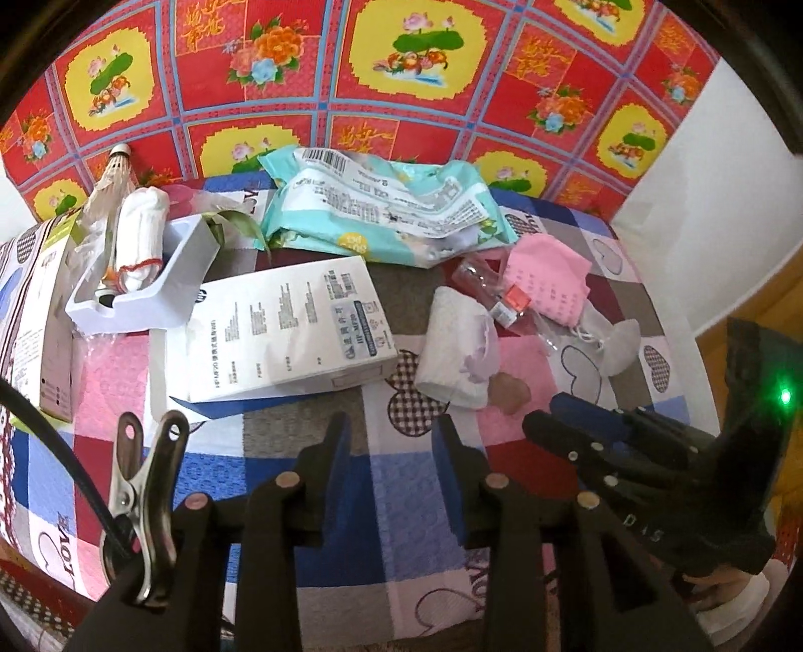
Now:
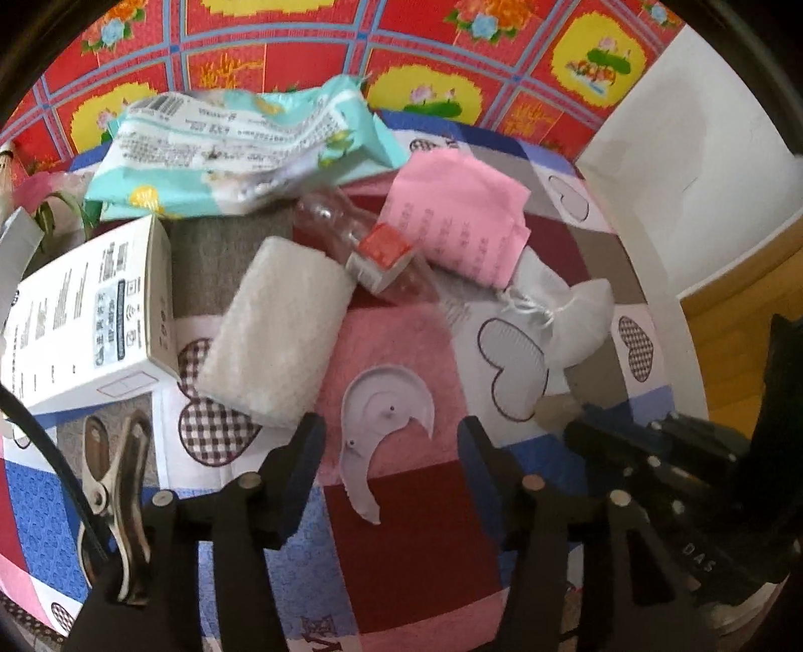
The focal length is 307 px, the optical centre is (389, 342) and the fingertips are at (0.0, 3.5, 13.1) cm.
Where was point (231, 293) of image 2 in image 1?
[418, 320]
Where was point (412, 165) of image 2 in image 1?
[522, 243]
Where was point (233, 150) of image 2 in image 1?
[404, 216]
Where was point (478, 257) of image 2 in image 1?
[560, 306]
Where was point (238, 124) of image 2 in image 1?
[391, 190]
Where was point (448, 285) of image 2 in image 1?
[543, 323]
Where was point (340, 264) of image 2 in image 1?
[485, 307]
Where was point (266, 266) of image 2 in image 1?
[449, 306]
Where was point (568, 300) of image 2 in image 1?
[611, 333]
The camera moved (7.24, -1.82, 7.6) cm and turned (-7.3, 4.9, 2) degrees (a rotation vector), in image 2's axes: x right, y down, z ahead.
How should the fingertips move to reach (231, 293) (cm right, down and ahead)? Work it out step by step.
In image 1: (418, 320)
Lens distortion: too large to triangulate
Depth ≈ 12.6 cm
Right of the camera ≈ -7.2 cm
Down from the camera ≈ -2.2 cm
From the fingertips = (right, down, depth) - fingertips = (-7.2, -2.2, 12.6) - (0.0, 3.5, 13.1) = (-7.2, -5.7, -0.5) cm
Between the fingers? no
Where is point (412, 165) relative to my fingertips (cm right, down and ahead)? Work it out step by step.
In image 1: (522, 243)
Lens distortion: too large to triangulate
Depth ≈ 13.8 cm
Right of the camera ≈ 1.2 cm
Down from the camera ≈ -9.0 cm
From the fingertips = (right, down, depth) - fingertips = (1.2, -9.0, 13.8) - (0.0, 3.5, 13.1) = (1.2, -12.5, 0.7) cm
Between the fingers? no
